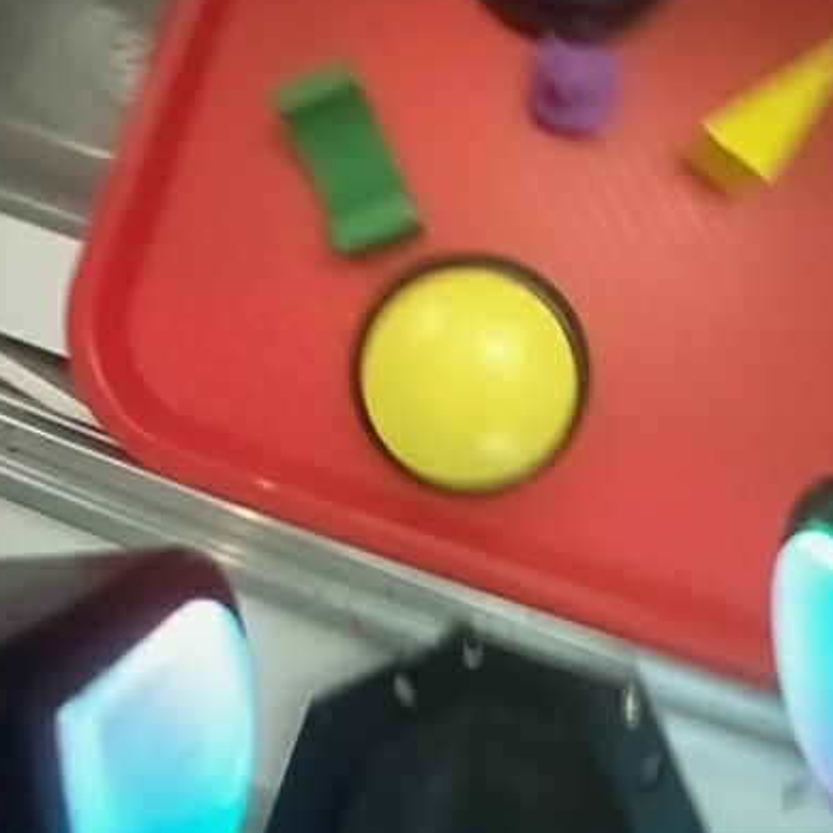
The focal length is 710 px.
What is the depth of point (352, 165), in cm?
24.3
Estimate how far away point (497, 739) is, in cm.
22.7
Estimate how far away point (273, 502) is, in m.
0.25
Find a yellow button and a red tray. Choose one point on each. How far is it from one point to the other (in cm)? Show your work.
Yellow button: at (472, 352), depth ~ 23.0 cm
Red tray: at (791, 335), depth ~ 26.7 cm
Offset across the image ~ 11.9 cm
Depth offset = 26.7 - 23.0 = 3.7 cm
Straight-line distance = sqrt(offset across the image**2 + depth offset**2) = sqrt(11.9**2 + 3.7**2) = 12.5 cm
